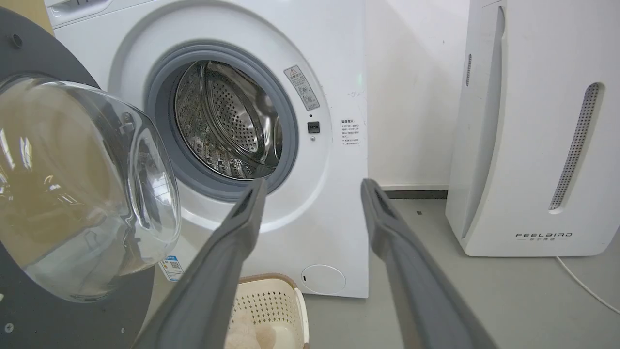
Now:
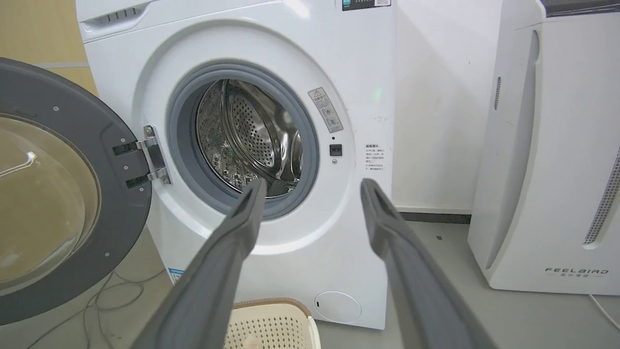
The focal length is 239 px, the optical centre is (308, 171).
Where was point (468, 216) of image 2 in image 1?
[445, 191]
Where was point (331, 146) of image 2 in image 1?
[309, 124]
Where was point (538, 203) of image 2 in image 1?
[506, 173]
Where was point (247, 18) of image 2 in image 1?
out of view
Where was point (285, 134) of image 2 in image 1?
[267, 118]
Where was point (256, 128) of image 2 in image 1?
[238, 113]
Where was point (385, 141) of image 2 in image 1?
[359, 115]
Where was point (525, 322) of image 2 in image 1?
[497, 284]
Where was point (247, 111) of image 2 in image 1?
[227, 97]
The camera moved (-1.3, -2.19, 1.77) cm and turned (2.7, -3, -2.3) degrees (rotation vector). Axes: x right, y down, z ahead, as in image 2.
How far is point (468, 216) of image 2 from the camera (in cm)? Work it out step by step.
In image 1: (445, 191)
Lens distortion: small
Corrected for the turn = (445, 191) rotated by (-2.7, 3, 2.3) degrees = (462, 209)
Parallax in y = 209 − 216 = -7 px, too small to triangulate
Depth by eye ≈ 91.3 cm
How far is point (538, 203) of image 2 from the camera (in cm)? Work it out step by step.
In image 1: (506, 173)
Lens distortion: too large to triangulate
Depth by eye ≈ 51.1 cm
